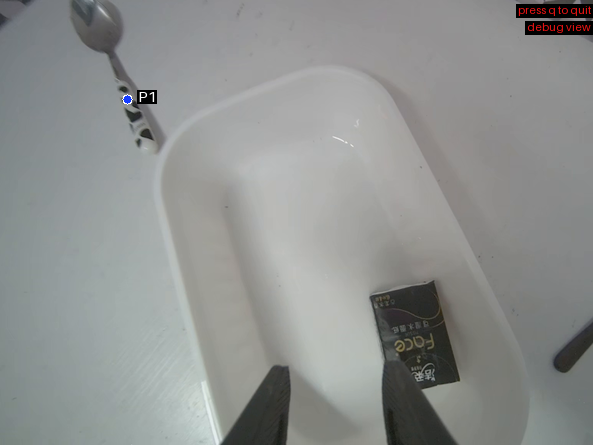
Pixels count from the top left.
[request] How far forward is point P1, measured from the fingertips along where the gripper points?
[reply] Point P1: 8.5 inches.
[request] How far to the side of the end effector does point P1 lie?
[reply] 7.4 inches to the left, approximately.
